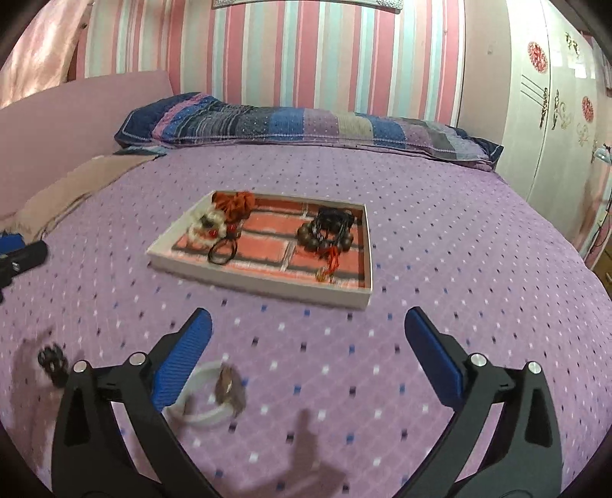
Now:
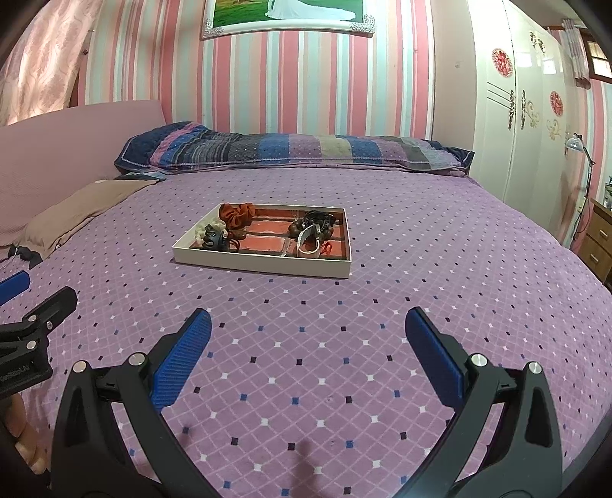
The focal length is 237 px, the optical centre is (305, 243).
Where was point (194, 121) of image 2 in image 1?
[203, 91]
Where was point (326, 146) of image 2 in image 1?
[344, 125]
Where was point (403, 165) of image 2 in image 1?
[428, 152]
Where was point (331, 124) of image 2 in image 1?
[351, 101]
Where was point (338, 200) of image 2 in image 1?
[356, 190]
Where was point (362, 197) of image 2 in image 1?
[384, 187]
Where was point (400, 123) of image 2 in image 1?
[425, 106]
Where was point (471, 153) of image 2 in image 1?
[500, 148]
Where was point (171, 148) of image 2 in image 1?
[174, 120]
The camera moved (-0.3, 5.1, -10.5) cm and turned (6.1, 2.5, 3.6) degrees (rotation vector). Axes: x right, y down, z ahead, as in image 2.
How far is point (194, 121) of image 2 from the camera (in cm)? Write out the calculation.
Same point in image 1: (203, 91)
Lens distortion: too large to triangulate
Estimated depth ~ 158.9 cm
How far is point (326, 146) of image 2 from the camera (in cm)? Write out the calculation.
Same point in image 1: (344, 125)
Lens distortion: too large to triangulate
Estimated depth ~ 115.5 cm
